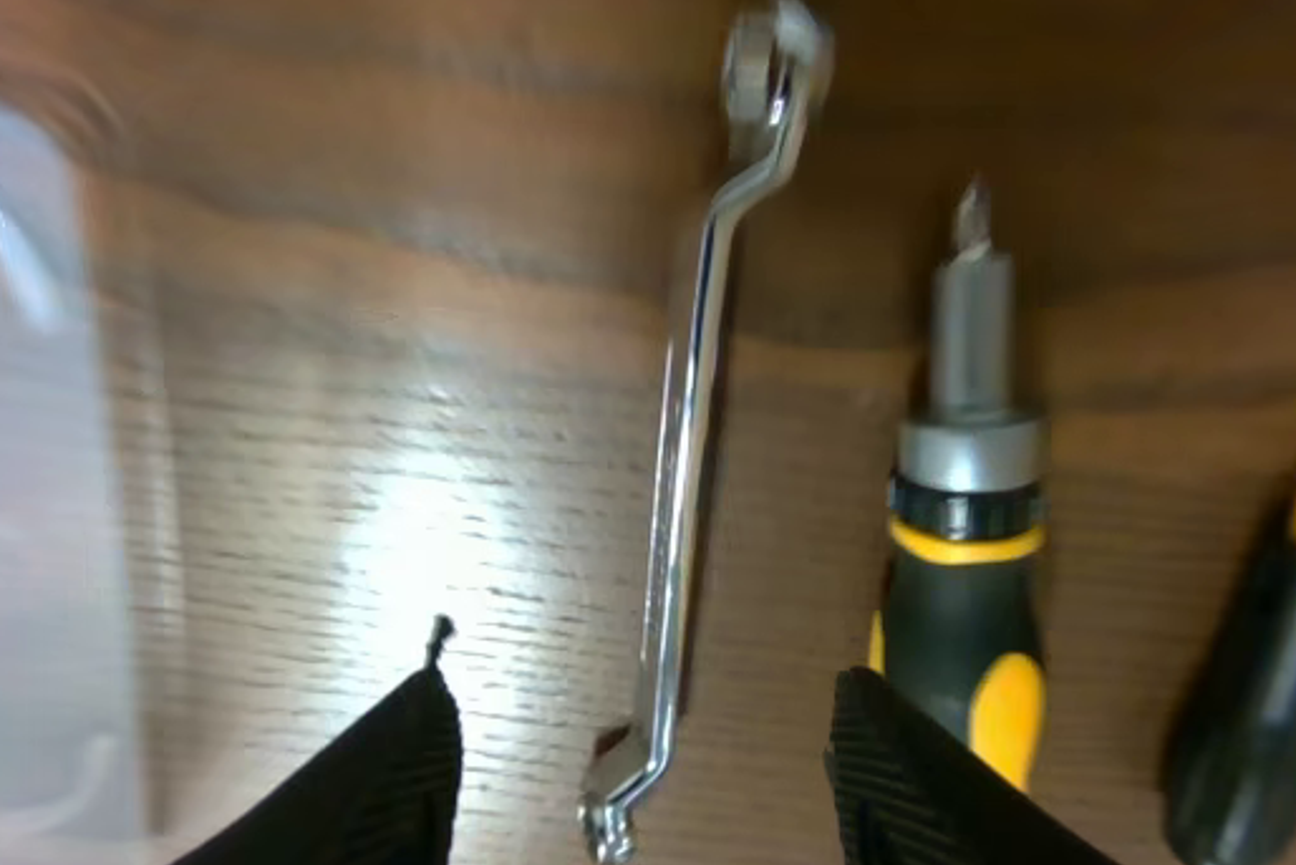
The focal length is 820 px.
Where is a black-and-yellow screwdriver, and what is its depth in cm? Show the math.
Position in the image: (954, 629)
Endpoints: (893, 485), (1037, 485)
Apparent size = 1037 - 893 = 144 px
Real size ≈ 2.2 cm
Depth = focal length · real size / apparent size = 820 · 2.2 / 144 = 12.5 cm
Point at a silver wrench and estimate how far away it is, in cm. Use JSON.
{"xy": [780, 46], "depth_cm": 12.8}
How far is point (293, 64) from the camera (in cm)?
12.9
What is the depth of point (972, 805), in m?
0.065
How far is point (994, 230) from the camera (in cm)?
13.8
